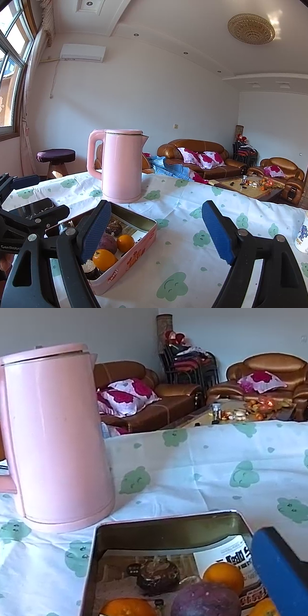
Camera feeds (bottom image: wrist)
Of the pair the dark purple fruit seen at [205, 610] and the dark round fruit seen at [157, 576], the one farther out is the dark round fruit.
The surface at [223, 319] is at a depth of 4137 mm.
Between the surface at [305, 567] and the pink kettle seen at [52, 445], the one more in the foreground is the surface at [305, 567].
